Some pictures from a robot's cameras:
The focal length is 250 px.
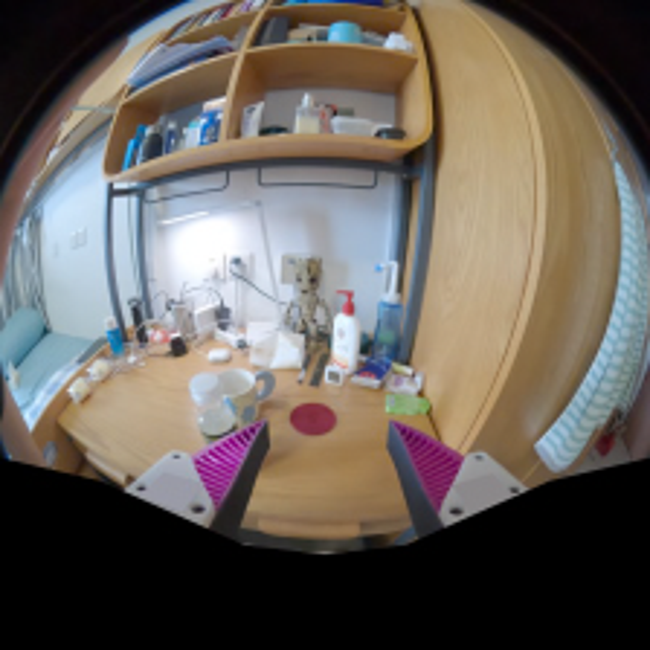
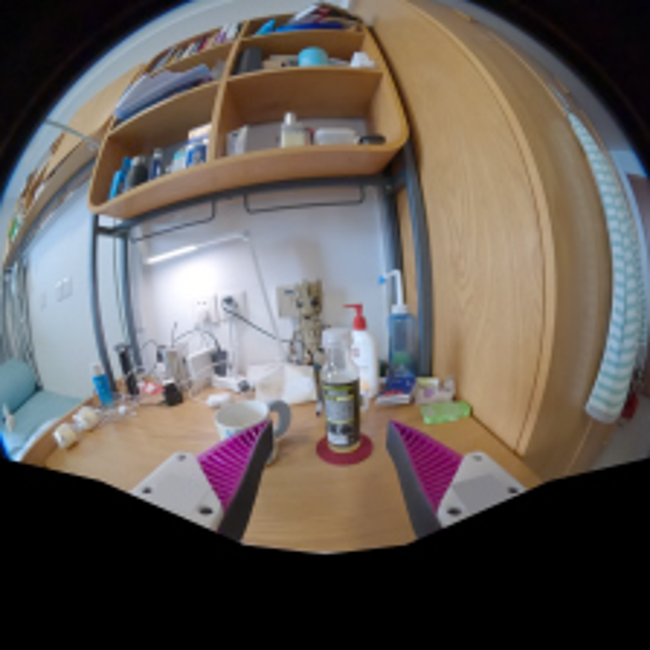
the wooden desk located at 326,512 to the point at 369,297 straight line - 23.9 in
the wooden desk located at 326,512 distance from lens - 9.3 in
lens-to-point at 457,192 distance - 14.5 in
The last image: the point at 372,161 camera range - 18.8 in
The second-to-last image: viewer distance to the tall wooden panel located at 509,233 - 9.8 in
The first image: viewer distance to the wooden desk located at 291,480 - 13.3 in
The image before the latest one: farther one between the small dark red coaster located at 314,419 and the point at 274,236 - the point at 274,236
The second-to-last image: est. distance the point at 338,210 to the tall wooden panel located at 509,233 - 21.0 in
